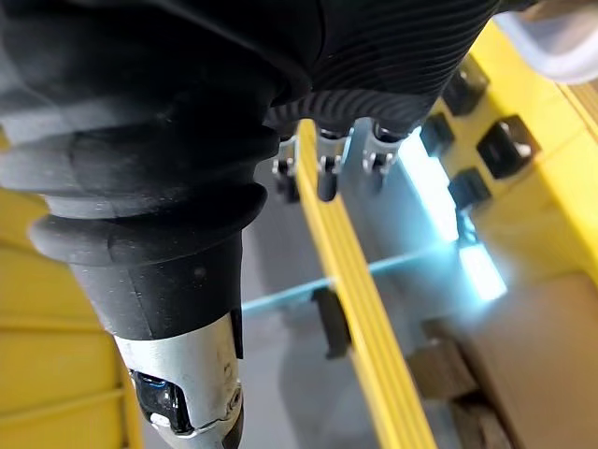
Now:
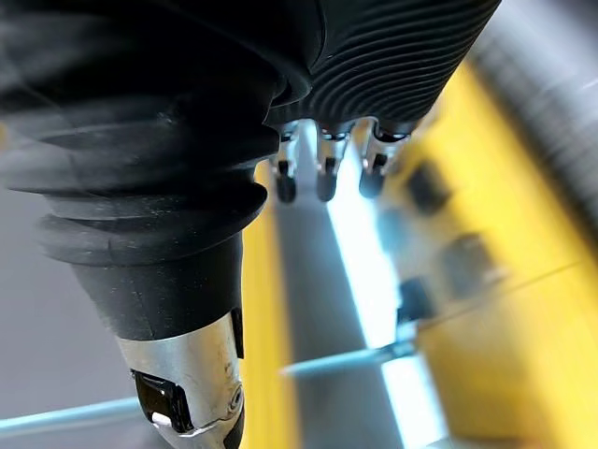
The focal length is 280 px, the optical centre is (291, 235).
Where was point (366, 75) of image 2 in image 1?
on the gripper
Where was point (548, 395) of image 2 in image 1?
[579, 238]
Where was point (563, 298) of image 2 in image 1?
[586, 152]
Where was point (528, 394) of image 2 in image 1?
[564, 242]
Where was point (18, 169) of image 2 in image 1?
on the gripper
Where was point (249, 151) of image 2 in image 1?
on the gripper
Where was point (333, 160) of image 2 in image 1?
on the gripper
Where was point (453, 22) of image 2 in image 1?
on the gripper
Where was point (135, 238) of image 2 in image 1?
on the gripper
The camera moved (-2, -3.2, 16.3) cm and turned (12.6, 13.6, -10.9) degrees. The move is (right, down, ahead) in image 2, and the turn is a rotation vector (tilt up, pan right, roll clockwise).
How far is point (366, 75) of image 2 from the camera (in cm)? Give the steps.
Same point in image 1: it moves with the camera, so can't triangulate
Depth ≈ 7.6 cm
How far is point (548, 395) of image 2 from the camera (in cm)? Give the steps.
Same point in image 1: (579, 238)
Lens distortion: too large to triangulate
Depth ≈ 41.3 cm
